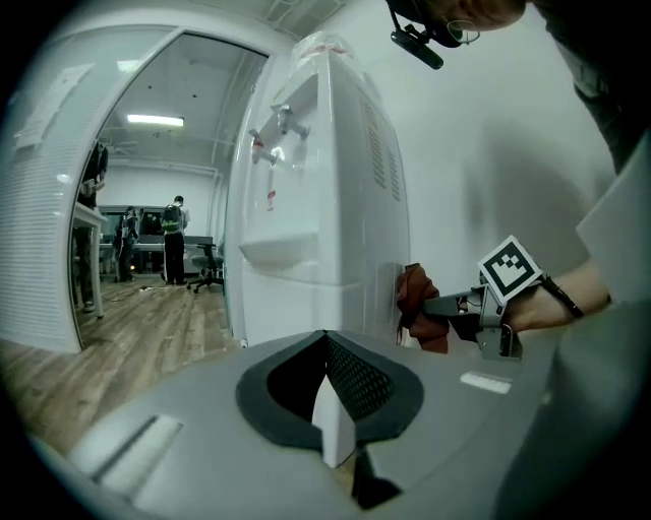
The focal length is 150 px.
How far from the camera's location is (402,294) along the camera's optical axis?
0.246m

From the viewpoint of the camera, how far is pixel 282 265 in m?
0.209

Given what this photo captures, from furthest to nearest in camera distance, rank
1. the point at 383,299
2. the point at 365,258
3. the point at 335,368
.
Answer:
the point at 383,299 → the point at 365,258 → the point at 335,368

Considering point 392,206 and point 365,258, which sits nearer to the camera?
point 365,258

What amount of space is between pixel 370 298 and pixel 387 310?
68mm

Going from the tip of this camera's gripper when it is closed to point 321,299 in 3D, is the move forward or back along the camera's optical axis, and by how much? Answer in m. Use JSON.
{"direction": "forward", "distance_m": 0.052}

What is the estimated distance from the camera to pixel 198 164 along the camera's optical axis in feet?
9.429

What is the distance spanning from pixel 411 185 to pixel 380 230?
23.4 centimetres

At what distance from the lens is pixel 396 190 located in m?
0.295

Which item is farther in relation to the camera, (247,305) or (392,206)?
(247,305)

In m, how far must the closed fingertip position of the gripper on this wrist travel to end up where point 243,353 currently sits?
0.066

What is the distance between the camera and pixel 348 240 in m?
0.159

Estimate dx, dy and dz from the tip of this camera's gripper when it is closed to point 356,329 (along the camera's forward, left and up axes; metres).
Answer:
(0.059, -0.027, -0.030)

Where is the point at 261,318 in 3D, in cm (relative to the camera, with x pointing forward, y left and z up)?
(26.9, 12.2, -11.4)

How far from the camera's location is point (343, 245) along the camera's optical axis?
152mm

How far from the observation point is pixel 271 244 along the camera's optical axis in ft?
0.613

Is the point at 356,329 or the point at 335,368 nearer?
the point at 335,368

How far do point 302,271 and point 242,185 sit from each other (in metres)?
0.792

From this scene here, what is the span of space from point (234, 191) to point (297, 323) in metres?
0.795

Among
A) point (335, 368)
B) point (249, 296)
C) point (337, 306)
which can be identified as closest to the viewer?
point (335, 368)

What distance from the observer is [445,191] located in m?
0.289

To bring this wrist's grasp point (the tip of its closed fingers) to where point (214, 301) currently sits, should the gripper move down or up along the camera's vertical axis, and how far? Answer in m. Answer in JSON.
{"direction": "down", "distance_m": 0.388}

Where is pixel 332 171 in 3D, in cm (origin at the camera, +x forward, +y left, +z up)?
(15.2, -0.6, 9.4)

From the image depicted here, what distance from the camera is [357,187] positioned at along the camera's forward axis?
0.585ft

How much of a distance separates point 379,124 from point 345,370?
421 mm

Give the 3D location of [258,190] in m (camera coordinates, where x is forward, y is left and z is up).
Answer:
(0.328, 0.159, 0.161)

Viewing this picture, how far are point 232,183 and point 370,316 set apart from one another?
35.01 inches
